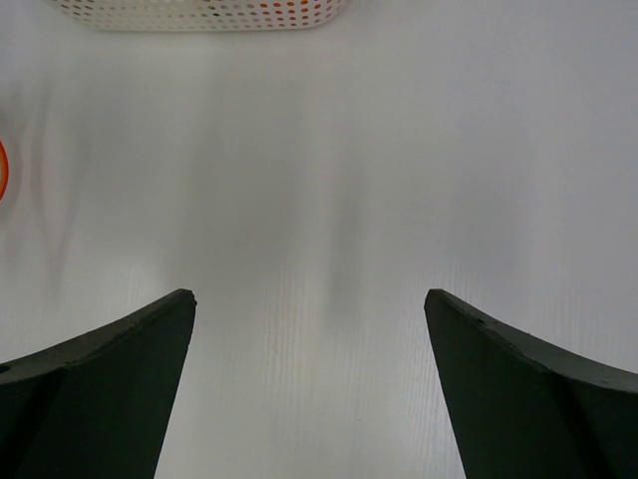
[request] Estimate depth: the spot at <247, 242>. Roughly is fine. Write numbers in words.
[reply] fourteen inches
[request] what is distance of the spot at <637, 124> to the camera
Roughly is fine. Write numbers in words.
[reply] thirteen inches
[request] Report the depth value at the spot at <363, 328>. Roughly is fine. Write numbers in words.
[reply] fourteen inches
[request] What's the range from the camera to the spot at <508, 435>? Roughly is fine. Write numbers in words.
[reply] three inches
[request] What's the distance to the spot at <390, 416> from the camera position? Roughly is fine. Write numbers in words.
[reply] thirteen inches
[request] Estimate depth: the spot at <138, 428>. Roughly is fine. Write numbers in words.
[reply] four inches
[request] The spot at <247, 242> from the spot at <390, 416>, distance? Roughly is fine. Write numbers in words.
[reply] eight inches
